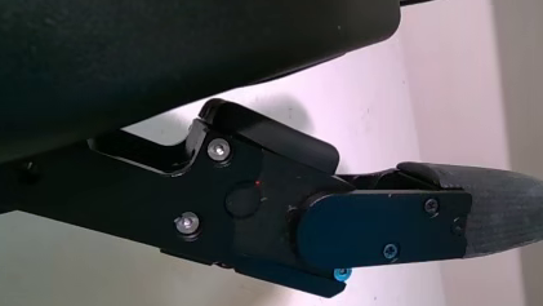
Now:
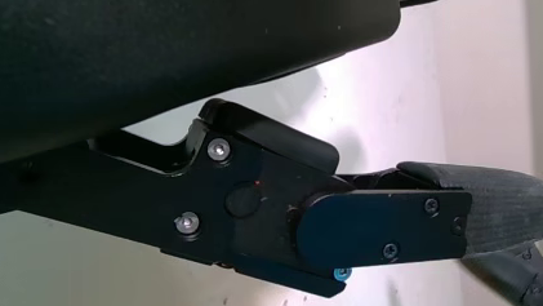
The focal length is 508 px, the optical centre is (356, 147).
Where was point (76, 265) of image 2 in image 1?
out of view
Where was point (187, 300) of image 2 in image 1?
out of view
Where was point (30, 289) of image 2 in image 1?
out of view
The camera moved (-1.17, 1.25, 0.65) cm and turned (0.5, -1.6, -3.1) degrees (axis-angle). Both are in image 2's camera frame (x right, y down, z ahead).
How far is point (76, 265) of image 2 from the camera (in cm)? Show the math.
Same point in image 1: out of view, so can't triangulate
Depth ~ 14.7 cm
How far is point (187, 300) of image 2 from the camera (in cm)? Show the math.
Same point in image 1: out of view, so can't triangulate
Depth ~ 18.6 cm
